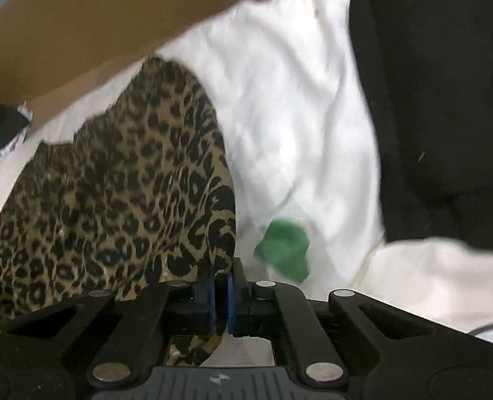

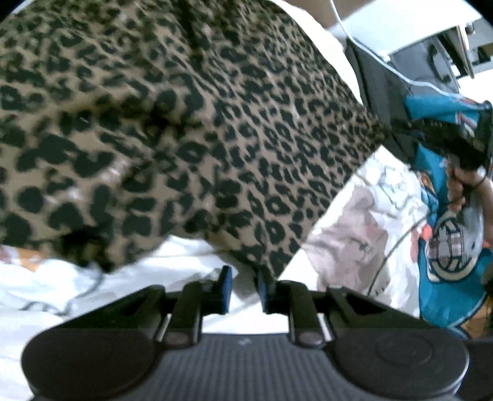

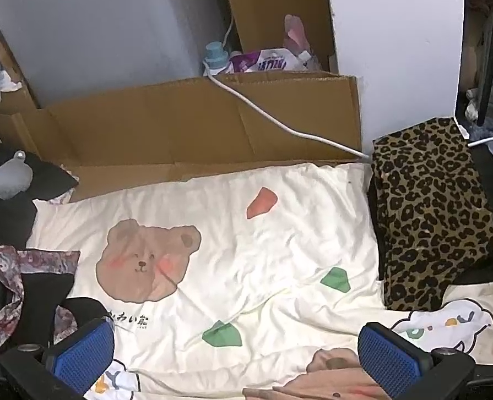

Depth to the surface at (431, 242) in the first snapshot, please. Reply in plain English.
19.9 centimetres from the camera.
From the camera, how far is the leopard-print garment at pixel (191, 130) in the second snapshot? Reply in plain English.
That's 17.8 centimetres.
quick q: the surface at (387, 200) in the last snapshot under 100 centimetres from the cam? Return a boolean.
True
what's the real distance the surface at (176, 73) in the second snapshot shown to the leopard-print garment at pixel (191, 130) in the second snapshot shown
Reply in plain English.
Close to 5.8 centimetres.
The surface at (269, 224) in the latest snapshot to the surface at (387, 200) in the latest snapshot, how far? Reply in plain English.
About 23.3 centimetres apart.
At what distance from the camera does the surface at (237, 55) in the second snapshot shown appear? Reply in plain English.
I'd say 21.8 centimetres.
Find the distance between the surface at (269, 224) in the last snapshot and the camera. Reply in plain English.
That's 79.3 centimetres.
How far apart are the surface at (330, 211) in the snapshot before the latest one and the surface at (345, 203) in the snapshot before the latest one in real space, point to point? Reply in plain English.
Straight line: 3.9 centimetres.
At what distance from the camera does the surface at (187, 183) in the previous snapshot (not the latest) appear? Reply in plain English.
Around 17.0 centimetres.
